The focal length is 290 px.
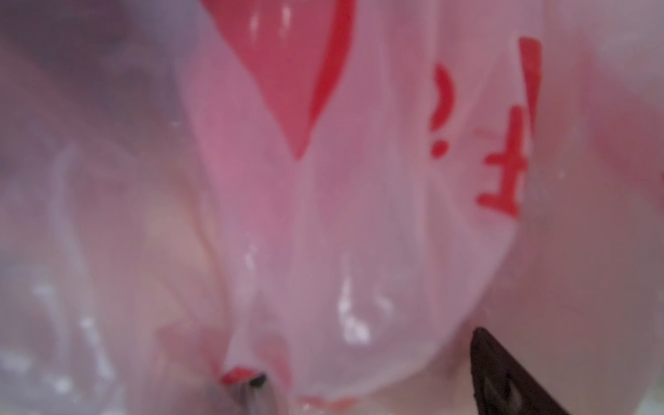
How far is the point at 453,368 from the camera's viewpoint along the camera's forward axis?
0.114 m

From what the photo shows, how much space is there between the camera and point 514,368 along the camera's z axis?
0.075 m

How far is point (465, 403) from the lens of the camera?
114mm

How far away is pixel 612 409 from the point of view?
0.106 meters

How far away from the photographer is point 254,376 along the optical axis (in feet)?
0.306

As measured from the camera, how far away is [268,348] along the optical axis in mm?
117

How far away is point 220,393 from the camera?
0.074 m

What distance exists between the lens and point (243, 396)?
8.7 cm

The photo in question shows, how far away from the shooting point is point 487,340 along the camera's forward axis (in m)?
0.088
